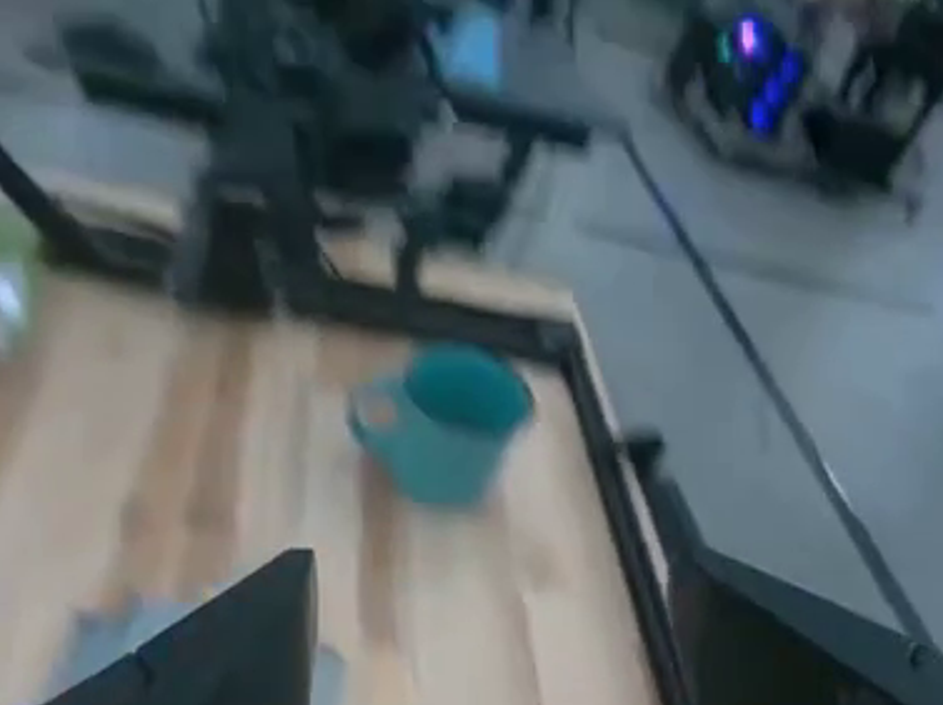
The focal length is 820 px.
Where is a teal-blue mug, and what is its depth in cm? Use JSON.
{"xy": [416, 408], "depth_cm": 62.7}
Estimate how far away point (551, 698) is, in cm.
57.4
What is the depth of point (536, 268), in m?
3.007
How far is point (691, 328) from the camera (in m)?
2.983
